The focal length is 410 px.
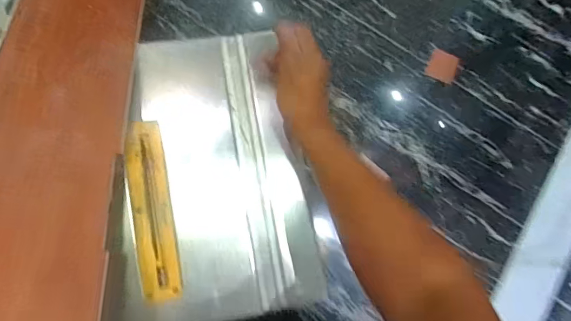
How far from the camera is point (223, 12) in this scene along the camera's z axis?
880mm

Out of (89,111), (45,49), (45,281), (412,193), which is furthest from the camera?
(412,193)

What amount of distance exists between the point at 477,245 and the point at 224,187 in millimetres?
607

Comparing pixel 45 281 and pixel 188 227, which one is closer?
pixel 45 281

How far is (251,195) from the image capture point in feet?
1.89

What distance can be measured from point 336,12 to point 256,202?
54.2 centimetres

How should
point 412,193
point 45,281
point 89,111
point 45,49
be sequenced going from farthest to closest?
point 412,193
point 45,49
point 89,111
point 45,281

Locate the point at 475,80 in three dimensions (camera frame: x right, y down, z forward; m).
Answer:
(0.428, -0.181, 0.922)

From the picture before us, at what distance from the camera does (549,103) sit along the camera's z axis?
931mm

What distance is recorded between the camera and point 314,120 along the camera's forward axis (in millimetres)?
473

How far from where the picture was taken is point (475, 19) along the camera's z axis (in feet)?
3.11

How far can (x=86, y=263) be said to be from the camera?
0.40 m

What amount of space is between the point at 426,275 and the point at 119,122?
388 millimetres

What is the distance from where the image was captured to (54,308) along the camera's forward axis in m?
0.38

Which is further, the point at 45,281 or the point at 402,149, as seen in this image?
the point at 402,149

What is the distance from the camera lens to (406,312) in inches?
14.09

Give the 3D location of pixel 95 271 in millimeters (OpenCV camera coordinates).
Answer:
(-187, 109, 403)

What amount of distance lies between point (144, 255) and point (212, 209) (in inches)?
4.17

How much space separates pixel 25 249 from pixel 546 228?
3.131 ft

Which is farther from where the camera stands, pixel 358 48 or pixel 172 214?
pixel 358 48

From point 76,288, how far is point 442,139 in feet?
2.50

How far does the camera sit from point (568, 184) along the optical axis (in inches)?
35.38

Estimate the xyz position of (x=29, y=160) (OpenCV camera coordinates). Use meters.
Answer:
(-0.294, 0.000, 0.470)
